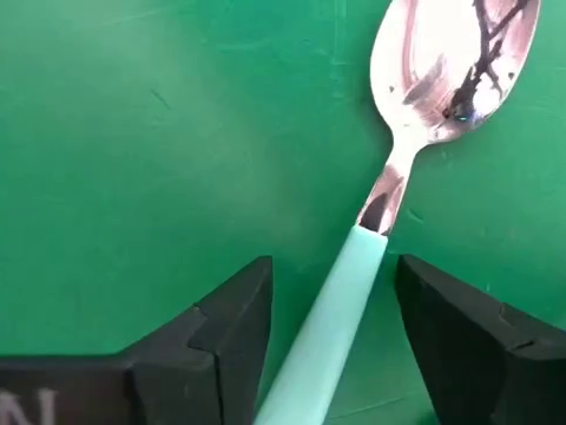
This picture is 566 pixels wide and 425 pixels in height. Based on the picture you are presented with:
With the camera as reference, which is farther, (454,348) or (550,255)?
(550,255)

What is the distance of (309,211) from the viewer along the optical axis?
0.103 metres

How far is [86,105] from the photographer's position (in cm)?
11.3

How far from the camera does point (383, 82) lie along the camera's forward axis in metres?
0.098

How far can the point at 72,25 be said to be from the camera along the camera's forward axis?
0.376ft

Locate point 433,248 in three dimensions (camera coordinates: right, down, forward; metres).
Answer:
(0.040, 0.009, 0.099)

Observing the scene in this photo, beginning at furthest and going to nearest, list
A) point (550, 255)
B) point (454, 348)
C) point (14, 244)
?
1. point (14, 244)
2. point (550, 255)
3. point (454, 348)

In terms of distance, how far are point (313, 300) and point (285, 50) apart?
0.068m

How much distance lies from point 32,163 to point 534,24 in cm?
14.0

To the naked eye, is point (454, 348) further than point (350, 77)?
No

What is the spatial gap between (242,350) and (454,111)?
0.243 feet

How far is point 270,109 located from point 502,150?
6.3 cm

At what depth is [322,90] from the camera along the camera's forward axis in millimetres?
103

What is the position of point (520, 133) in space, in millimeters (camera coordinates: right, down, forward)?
(62, -21, 96)

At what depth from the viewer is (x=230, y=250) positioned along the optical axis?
0.106m

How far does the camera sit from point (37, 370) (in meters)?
0.035

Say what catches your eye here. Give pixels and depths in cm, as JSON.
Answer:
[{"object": "mint-handled spoon", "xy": [348, 283], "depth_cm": 9.4}]

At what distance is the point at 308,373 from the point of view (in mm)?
91
